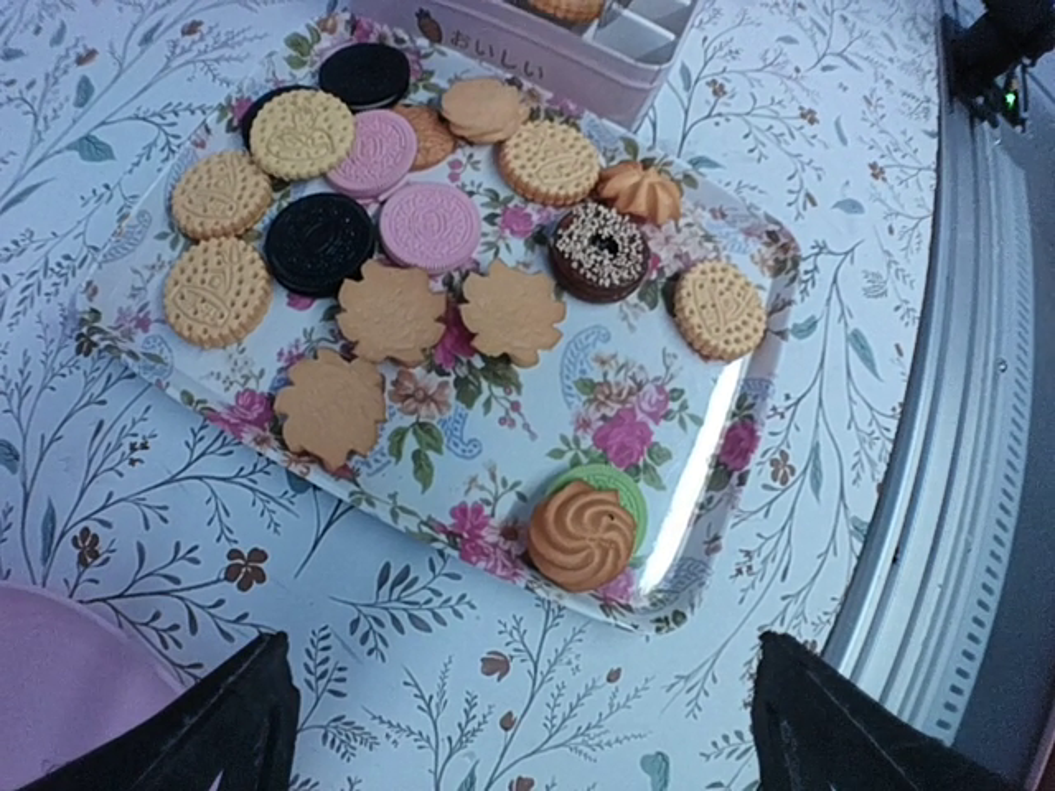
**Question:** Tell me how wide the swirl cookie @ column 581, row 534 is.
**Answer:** roughly 0.038 m

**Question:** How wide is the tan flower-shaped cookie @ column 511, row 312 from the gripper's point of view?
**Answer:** roughly 0.037 m

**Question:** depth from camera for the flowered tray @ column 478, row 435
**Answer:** roughly 0.220 m

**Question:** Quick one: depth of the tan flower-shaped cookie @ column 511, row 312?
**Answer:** roughly 0.220 m

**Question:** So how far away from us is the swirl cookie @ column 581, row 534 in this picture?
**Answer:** roughly 0.196 m

